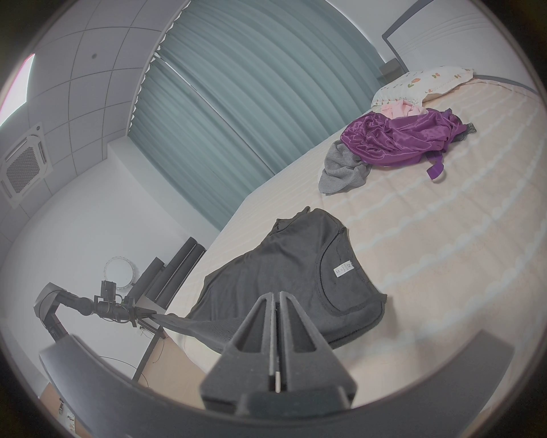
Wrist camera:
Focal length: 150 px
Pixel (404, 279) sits 5.6 in from the camera.
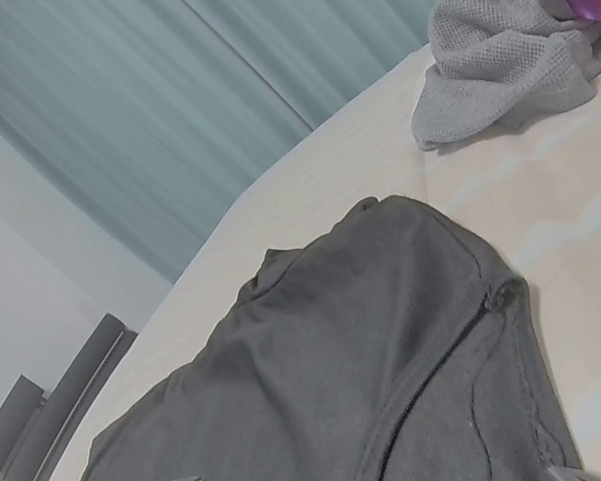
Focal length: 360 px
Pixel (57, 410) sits 69.6 in from the camera.
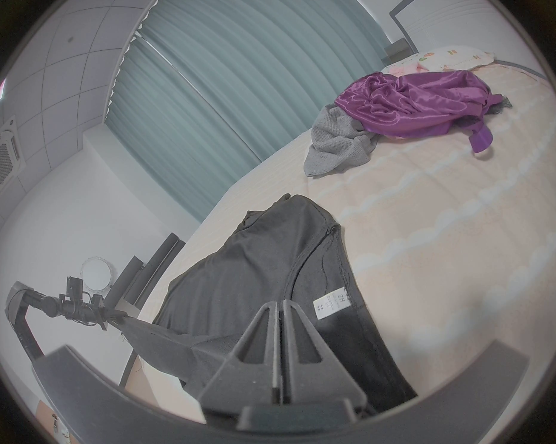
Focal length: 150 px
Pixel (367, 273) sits 4.8 in from the camera.
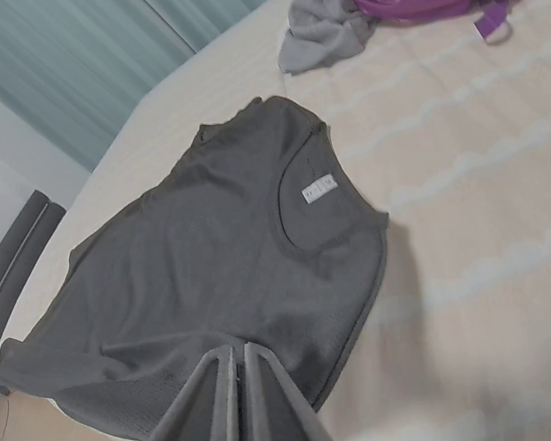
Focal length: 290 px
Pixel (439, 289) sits 6.5 in from the camera.
